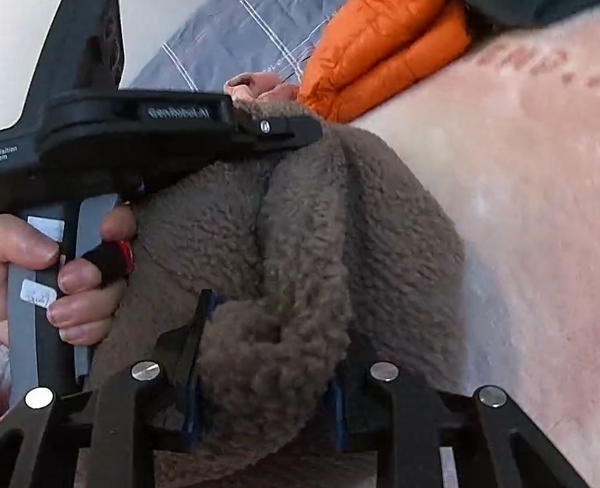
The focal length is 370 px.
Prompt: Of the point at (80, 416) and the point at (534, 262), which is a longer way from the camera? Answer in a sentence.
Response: The farther one is the point at (534, 262).

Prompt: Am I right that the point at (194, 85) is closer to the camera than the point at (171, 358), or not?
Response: no

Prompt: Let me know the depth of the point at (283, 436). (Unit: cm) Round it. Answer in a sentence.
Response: It's about 9cm away.

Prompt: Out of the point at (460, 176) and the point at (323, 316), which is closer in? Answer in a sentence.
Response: That's the point at (323, 316).

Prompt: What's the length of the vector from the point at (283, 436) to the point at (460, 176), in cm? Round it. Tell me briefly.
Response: Straight line: 18cm.

